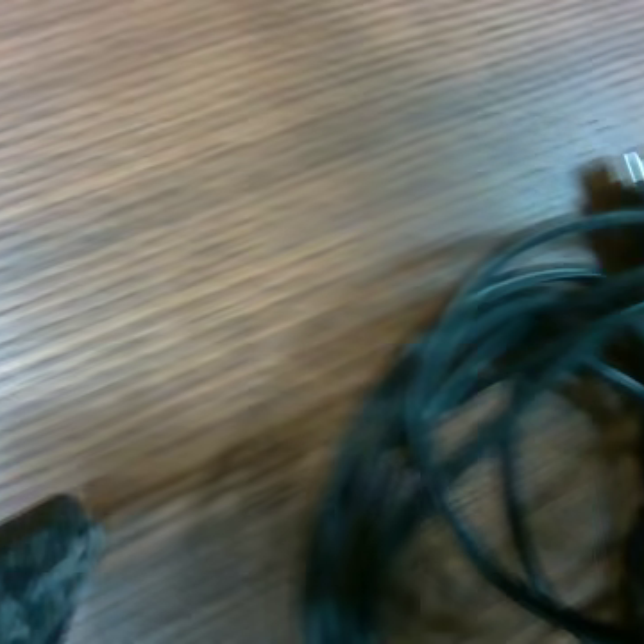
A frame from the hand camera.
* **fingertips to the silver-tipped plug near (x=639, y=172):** 99 millimeters
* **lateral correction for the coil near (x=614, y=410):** right
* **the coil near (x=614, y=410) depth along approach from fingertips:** 38 millimeters
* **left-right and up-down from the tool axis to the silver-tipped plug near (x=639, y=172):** right by 63 millimeters; up by 45 millimeters
